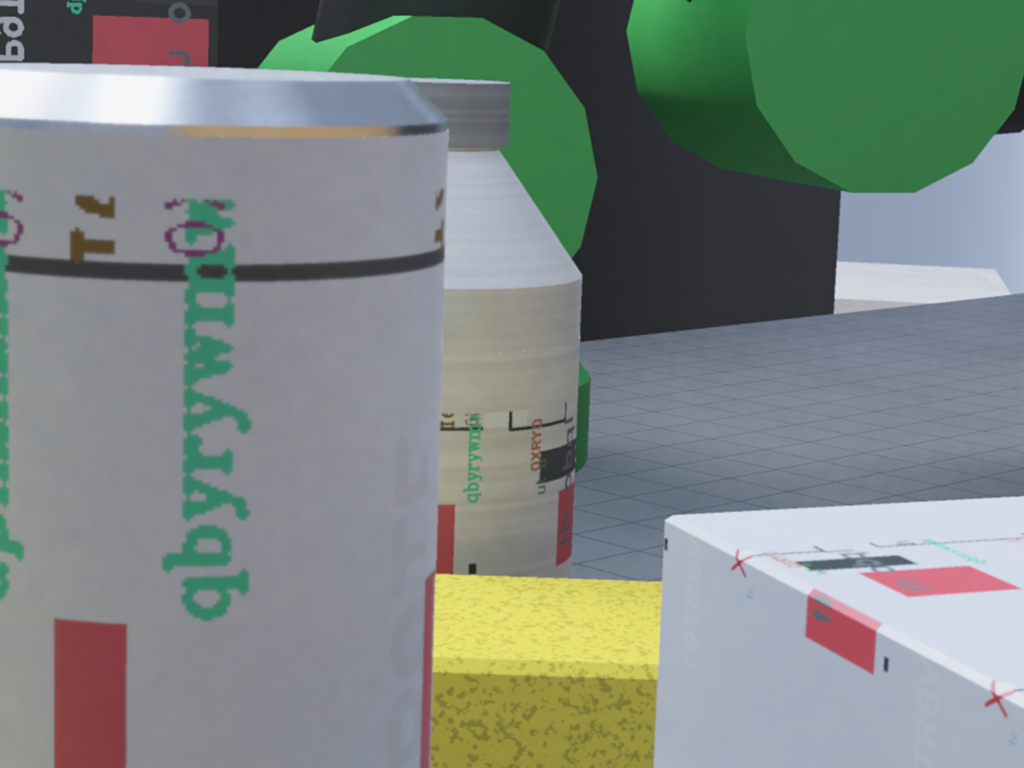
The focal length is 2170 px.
1. Does the spot at pixel (5, 548) lie farther from the camera than the spot at pixel (771, 71)? Write 1 for yes and 0 for no.
0
2. Order the spot at pixel (450, 318) and the spot at pixel (229, 515) by distance to the camera: which is closest?
the spot at pixel (229, 515)
3. The spot at pixel (77, 51) vs the spot at pixel (456, 581): how much deeper into the scene is the first? No need to be exact.
18 centimetres
4. If I'm looking through this camera, how far away is the spot at pixel (490, 687)? No need to be exact.
35 centimetres
